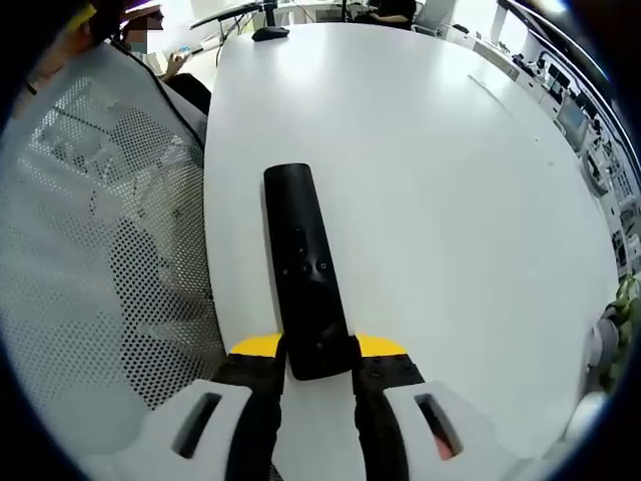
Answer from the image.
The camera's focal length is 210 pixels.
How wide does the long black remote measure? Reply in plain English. Probably around 3.6 centimetres.
